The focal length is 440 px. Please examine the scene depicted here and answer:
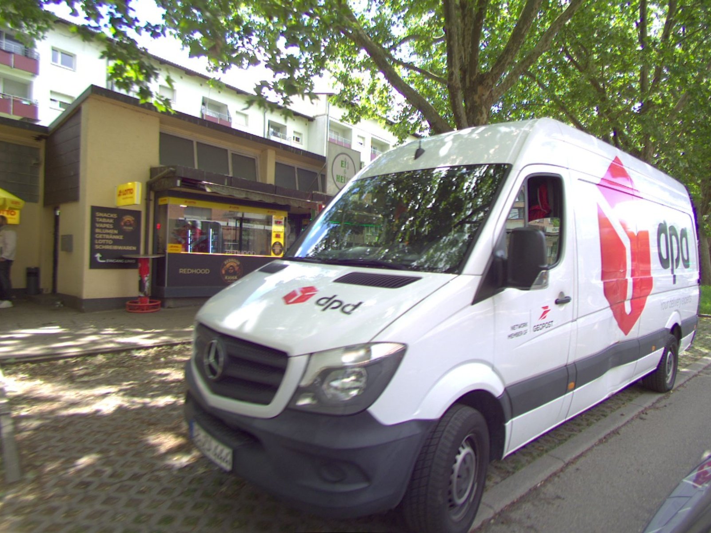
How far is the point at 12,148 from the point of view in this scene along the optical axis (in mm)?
9736

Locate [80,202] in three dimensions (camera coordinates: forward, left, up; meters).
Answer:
(8.54, 5.43, 1.22)

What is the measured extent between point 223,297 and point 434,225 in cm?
208

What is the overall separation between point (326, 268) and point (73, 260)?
8.33m

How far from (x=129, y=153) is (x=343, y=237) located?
6995 mm

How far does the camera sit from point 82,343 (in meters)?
5.93

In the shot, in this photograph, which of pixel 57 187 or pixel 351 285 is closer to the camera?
pixel 351 285

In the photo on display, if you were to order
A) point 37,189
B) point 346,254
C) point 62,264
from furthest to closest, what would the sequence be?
point 37,189 → point 62,264 → point 346,254

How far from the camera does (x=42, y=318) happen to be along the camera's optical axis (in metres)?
7.65

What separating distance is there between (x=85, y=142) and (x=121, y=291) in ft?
9.52

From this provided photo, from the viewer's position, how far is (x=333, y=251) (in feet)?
11.4

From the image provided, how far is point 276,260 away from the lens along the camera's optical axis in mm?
3589

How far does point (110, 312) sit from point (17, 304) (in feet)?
7.61

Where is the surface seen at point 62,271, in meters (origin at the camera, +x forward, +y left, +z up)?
(9.32, 6.31, -0.09)

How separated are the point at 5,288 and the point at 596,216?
409 inches

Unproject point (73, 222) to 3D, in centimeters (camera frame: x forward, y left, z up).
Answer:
(893, 582, 88)

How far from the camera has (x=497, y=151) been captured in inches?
118

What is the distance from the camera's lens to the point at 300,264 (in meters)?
3.01

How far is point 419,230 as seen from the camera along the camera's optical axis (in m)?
4.43

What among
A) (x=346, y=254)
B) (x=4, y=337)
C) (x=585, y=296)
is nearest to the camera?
(x=346, y=254)

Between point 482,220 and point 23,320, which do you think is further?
point 23,320

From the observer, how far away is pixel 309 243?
377cm

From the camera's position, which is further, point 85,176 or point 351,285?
point 85,176
